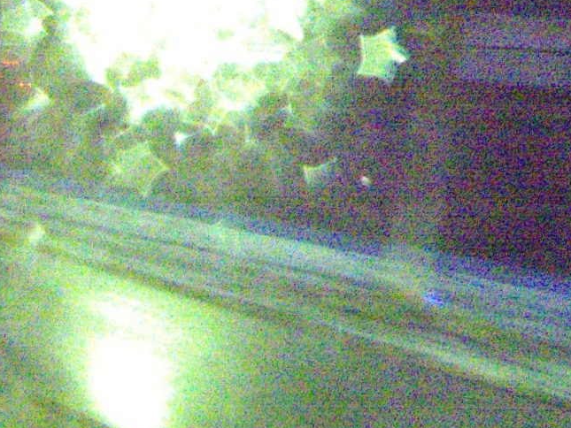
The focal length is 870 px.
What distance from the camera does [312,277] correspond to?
10.5 meters

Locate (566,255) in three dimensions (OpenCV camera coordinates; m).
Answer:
(6.20, 0.86, 19.37)

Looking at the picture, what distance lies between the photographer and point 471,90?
2028 centimetres

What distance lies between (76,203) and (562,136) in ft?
35.6

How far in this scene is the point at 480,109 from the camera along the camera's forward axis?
20277 mm

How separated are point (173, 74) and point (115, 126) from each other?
6.84 feet

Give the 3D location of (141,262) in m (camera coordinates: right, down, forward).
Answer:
(-1.48, 0.46, 9.09)

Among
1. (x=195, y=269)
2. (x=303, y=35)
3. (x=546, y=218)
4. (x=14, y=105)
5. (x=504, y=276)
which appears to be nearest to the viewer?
(x=195, y=269)

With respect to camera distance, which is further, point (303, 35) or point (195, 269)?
point (303, 35)

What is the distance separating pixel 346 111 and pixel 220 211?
14.5 ft

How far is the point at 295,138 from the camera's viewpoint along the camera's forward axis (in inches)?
852

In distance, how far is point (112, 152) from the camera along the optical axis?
23228 millimetres

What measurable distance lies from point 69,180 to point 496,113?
10081 mm

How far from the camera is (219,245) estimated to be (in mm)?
12389

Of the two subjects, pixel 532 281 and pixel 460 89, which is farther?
pixel 460 89

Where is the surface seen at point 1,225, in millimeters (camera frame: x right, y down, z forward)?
(-3223, 117, 10022)

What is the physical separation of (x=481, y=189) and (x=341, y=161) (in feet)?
11.2

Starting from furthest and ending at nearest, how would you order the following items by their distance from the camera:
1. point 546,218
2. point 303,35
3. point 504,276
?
point 303,35 → point 546,218 → point 504,276

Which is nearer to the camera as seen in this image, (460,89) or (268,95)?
(460,89)

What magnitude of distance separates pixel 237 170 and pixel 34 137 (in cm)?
603

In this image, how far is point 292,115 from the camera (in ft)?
71.3

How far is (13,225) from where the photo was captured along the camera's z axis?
1057cm

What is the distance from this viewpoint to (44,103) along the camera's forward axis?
23.9m
